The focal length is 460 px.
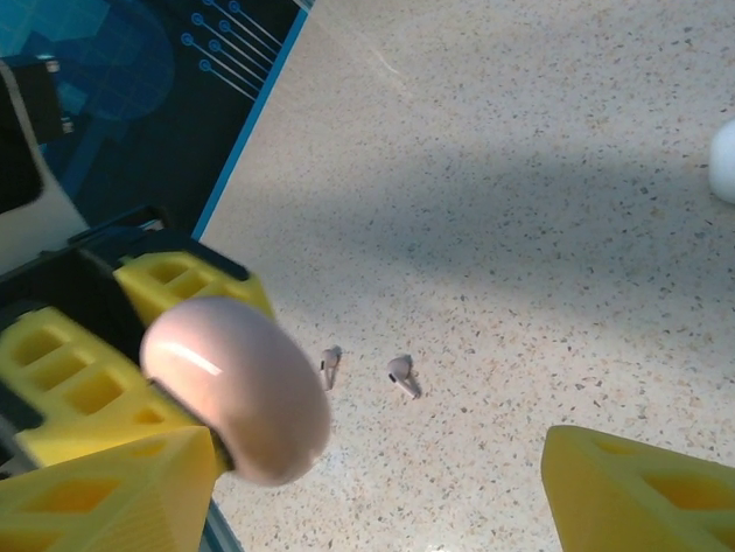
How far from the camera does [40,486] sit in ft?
0.223

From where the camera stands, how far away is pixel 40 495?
6.7cm

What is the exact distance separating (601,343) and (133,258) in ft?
0.719

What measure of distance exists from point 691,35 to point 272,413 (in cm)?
31.7

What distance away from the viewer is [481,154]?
348mm

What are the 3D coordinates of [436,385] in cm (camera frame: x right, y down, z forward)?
(4.5, 7.2, 29.8)

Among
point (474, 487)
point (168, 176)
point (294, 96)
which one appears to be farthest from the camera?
point (168, 176)

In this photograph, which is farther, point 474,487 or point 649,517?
point 474,487

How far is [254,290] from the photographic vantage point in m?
0.132

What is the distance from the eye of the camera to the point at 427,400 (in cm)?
29.8

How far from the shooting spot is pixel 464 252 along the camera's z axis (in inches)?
12.75

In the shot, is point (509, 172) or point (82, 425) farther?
point (509, 172)

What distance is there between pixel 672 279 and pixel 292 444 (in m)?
0.212

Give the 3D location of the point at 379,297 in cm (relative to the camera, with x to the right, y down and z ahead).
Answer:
(1.0, 1.7, 37.0)

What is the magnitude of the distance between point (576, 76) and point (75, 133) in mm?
669

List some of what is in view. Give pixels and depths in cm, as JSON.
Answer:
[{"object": "speckled table", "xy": [555, 286], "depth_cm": 26.5}]

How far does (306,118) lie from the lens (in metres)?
0.599

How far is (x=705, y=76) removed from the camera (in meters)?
0.248
